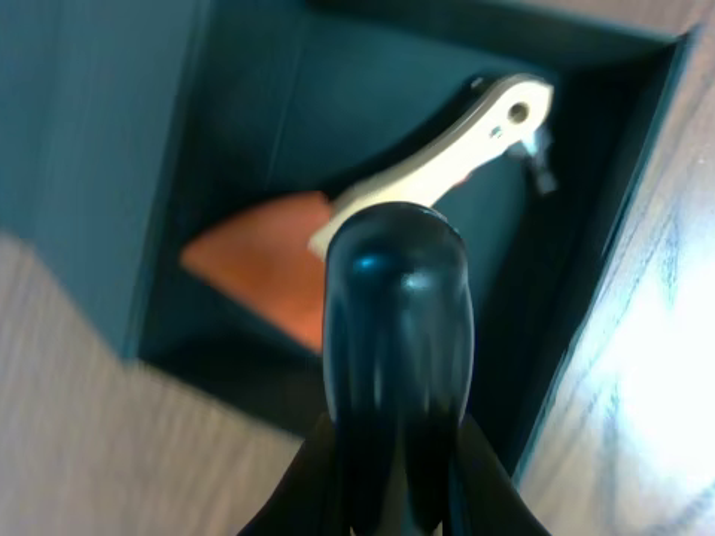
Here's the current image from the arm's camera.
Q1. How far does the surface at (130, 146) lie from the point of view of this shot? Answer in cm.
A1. about 24.4 centimeters

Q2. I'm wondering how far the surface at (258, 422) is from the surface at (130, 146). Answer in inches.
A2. about 5.7 inches

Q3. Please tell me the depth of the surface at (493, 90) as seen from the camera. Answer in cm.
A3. about 21.2 centimeters

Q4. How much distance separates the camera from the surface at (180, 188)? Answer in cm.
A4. about 22.9 centimeters

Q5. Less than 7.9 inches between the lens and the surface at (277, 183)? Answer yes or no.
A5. no

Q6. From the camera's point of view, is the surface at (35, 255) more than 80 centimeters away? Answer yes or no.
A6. no

